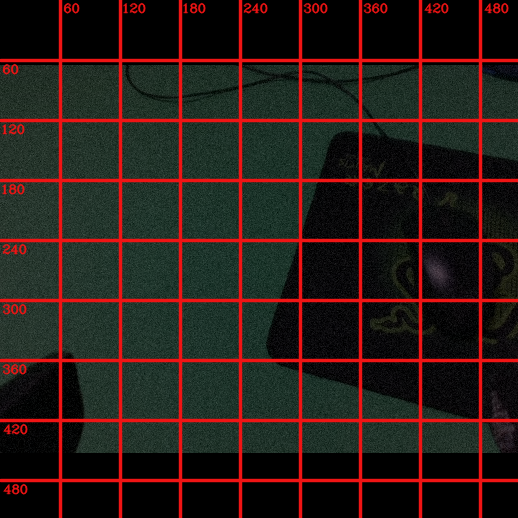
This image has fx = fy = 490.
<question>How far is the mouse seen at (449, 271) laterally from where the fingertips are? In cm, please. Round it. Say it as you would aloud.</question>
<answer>right: thirteen centimetres</answer>
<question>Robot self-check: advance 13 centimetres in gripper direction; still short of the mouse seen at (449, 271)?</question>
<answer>yes</answer>
